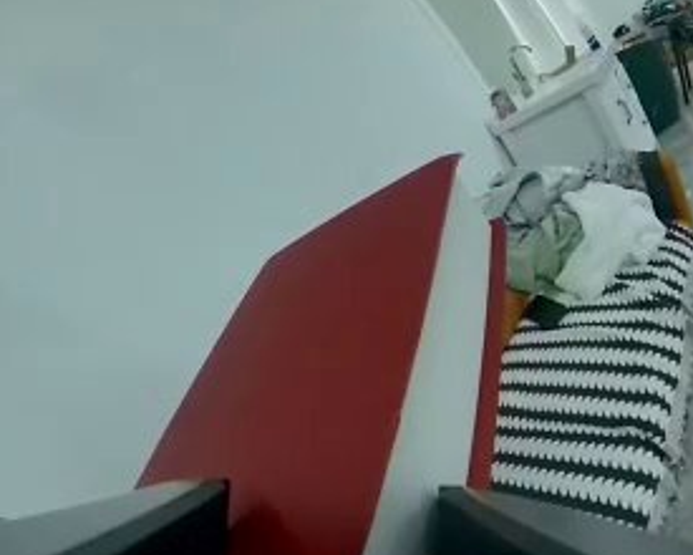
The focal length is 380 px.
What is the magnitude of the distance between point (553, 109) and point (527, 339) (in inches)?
39.70

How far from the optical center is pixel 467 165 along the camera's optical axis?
1.430 meters

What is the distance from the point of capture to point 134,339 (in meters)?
0.733

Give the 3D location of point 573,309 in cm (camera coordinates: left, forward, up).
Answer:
(-57.6, 88.5, -7.5)

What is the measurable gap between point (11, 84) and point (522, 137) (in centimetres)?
175.2

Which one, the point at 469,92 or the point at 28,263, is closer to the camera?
the point at 28,263

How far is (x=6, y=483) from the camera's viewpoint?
0.532 metres

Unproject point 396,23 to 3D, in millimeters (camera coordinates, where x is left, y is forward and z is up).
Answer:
(-208, 1414, 1042)

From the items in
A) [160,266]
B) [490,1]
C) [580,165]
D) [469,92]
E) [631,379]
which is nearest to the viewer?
[631,379]

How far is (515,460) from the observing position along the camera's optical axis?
64.8cm

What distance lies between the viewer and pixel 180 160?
0.858 metres

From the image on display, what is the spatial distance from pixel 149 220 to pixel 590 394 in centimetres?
99.7

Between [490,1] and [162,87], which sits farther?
[490,1]

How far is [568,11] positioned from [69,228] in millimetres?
4233

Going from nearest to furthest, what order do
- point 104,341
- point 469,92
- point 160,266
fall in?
point 104,341, point 160,266, point 469,92

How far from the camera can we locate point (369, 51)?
1.283 m

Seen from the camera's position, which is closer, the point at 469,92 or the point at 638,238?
the point at 638,238

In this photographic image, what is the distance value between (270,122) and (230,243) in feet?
1.233

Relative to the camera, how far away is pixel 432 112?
1.389 meters

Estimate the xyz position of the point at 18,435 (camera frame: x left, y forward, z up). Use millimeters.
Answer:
(644, 571, -301)

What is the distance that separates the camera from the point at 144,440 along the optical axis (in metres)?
0.702

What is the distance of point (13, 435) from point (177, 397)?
0.348 meters

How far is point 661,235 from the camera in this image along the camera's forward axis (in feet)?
2.670
